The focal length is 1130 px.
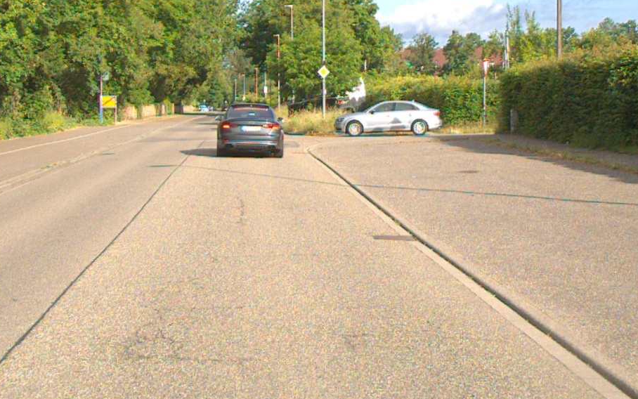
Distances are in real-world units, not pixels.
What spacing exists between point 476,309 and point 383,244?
4259 millimetres

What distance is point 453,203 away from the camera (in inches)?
700

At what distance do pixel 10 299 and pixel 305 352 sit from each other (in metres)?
3.25

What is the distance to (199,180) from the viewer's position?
22853 millimetres

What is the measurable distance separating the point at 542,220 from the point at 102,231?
575 centimetres

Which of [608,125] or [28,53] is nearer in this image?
[608,125]

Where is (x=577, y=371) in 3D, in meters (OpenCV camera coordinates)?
(1.56, 0.98, 6.99)

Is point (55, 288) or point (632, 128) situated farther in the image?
point (632, 128)

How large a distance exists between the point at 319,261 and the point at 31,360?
4916mm

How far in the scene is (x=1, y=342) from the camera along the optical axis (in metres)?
7.69

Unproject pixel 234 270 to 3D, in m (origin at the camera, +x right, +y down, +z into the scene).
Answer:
(-0.81, 0.64, 10.85)

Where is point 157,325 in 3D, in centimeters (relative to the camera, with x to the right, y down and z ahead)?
(-117, 86, 825)

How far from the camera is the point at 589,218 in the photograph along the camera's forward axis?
15354 mm

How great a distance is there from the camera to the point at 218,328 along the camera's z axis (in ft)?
26.5

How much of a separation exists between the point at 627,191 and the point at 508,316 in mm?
10156

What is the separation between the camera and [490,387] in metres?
6.37

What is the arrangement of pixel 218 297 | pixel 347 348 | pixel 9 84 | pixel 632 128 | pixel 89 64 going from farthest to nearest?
pixel 89 64 > pixel 9 84 > pixel 632 128 > pixel 218 297 > pixel 347 348

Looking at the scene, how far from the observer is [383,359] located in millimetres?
7112

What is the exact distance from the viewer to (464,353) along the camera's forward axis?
747 centimetres

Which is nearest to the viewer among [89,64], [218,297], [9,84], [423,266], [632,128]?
[218,297]

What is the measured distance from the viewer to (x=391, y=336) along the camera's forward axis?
313 inches

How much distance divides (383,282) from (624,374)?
12.1 ft

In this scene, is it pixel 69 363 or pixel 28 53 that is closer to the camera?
pixel 69 363
